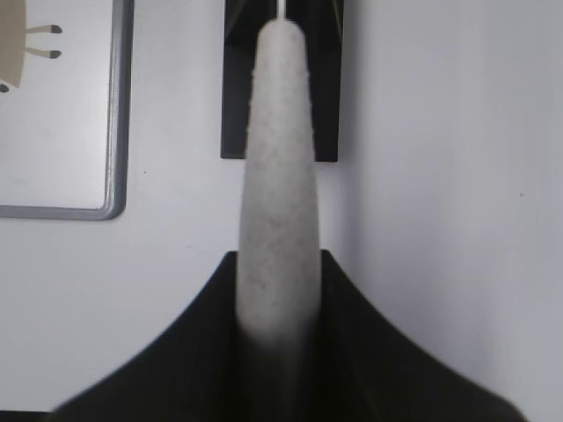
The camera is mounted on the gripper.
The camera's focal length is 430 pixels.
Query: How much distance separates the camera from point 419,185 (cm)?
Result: Along the camera's viewing axis, point 419,185 is 29 cm out.
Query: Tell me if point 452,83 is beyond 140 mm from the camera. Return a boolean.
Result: true
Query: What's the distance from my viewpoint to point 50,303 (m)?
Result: Relative to the camera, point 50,303 sits at a depth of 0.29 m.
